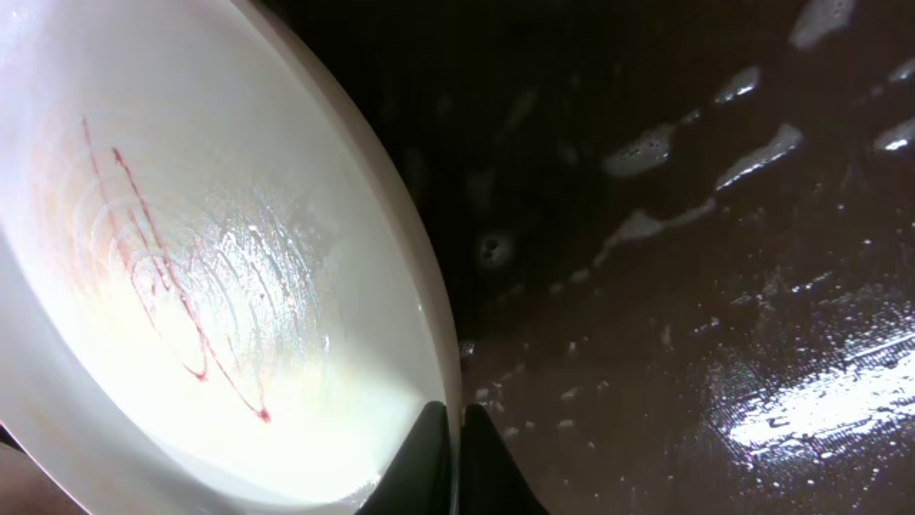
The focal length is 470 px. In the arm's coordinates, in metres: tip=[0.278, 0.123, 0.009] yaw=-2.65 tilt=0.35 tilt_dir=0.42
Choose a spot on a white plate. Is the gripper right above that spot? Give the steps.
White plate: at (230, 349)
Spot straight below the gripper: (475, 380)
Gap right in the picture ≈ -0.069 m
Gap up in the picture ≈ -0.005 m, ignoring height (the point only appears above the landing spot because of the viewpoint)
Picture right, in the arm's axes = (cos(yaw), sin(yaw)) = (cos(-2.65), sin(-2.65)) = (-0.882, -0.472)
Picture up, in the arm's axes = (-sin(yaw), cos(yaw)) = (0.472, -0.882)
Move = gap right × picture right + gap up × picture up = -0.069 × (-0.882, -0.472) + (-0.005) × (0.472, -0.882) = (0.058, 0.037) m
Goal = tip + move = (0.278, 0.123) + (0.058, 0.037) = (0.336, 0.160) m
Length of the move = √(0.058² + 0.037²) = 0.069 m
Lined up (within 0.02 m)? 0.069 ≥ 0.02, so no
